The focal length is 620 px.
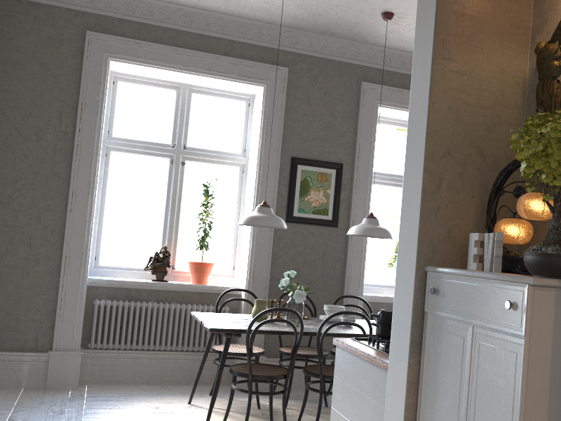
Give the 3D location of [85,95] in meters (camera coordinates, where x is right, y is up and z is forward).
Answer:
(-1.62, 0.96, 5.33)

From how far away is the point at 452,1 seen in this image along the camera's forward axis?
8.17 feet

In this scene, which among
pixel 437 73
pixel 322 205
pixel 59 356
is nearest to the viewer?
pixel 437 73

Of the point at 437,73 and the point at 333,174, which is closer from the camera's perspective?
the point at 437,73

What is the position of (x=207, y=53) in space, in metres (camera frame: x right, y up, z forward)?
(-0.65, 1.39, 5.61)

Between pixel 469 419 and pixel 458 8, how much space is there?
1.60 metres

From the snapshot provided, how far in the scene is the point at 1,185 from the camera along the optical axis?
17.0 ft

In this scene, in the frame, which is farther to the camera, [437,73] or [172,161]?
[172,161]

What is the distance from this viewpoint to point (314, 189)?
5.87 m

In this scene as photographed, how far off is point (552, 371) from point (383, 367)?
0.97 m

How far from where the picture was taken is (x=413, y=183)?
2.51 m

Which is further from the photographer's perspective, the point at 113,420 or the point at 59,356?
the point at 59,356

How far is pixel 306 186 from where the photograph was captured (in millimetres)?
5849

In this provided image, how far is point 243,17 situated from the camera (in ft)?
18.2

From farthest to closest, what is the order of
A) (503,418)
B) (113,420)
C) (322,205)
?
1. (322,205)
2. (113,420)
3. (503,418)

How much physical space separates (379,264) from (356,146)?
4.69 meters

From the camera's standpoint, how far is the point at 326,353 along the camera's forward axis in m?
5.21

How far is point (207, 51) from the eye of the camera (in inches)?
222

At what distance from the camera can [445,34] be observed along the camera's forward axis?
8.13ft

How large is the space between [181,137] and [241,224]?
5.32ft

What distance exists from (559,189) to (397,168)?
27.9ft

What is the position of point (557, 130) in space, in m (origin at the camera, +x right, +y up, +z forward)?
(0.87, 0.25, 1.89)

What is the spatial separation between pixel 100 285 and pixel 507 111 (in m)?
4.05
